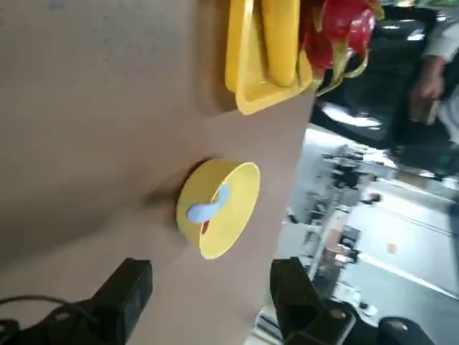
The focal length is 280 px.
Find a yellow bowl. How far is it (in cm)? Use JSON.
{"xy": [214, 236], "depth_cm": 33.7}
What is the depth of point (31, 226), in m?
0.17
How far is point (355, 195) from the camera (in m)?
5.46
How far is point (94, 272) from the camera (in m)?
0.23
